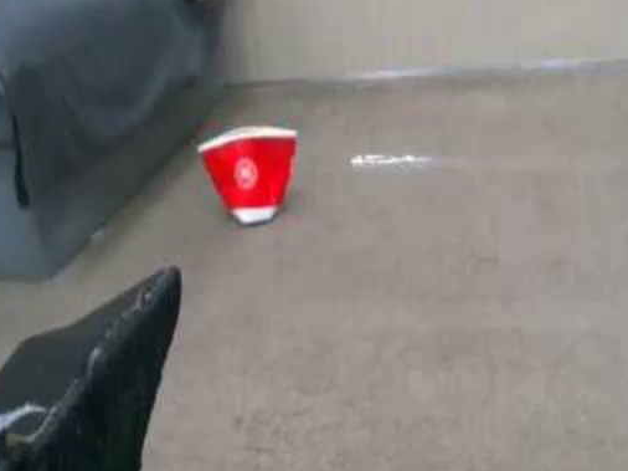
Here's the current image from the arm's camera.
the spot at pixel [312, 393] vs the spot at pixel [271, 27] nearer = The spot at pixel [312, 393]
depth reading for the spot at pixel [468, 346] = 27.2 in
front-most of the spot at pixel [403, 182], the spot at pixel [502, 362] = The spot at pixel [502, 362]
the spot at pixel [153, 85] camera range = 43.4 in
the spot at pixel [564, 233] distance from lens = 33.4 in
